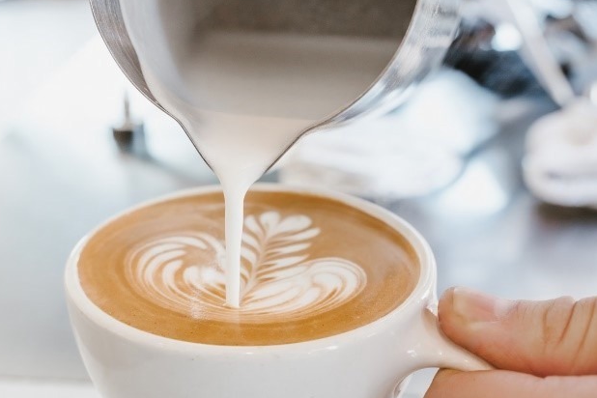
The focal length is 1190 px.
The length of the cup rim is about 11 centimetres.
